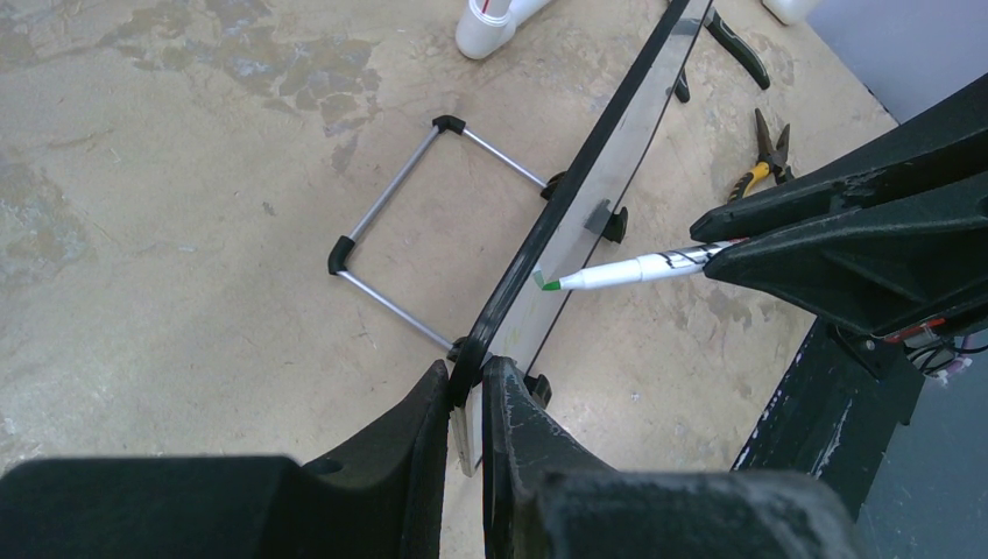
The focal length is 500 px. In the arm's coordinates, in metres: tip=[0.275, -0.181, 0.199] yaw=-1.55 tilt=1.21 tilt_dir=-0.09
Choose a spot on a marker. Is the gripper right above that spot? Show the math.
Marker: at (674, 262)
Where the gripper would land: (474, 365)
Error right in the picture ≈ 0.071 m
Error up in the picture ≈ 0.041 m
Picture right, in the arm's axes = (cos(yaw), sin(yaw)) = (cos(-1.55), sin(-1.55)) = (0.021, -1.000)
Picture up, in the arm's axes = (-sin(yaw), cos(yaw)) = (1.000, 0.021)
Move = error right · picture right + error up · picture up = 0.071 · (0.021, -1.000) + 0.041 · (1.000, 0.021) = (0.042, -0.070) m
Goal = tip + move = (0.275, -0.181) + (0.042, -0.070) = (0.317, -0.251) m
Length of the move = √(0.042² + (-0.070)²) = 0.082 m
Lined up (within 0.02 m)? 0.082 ≥ 0.02, so no
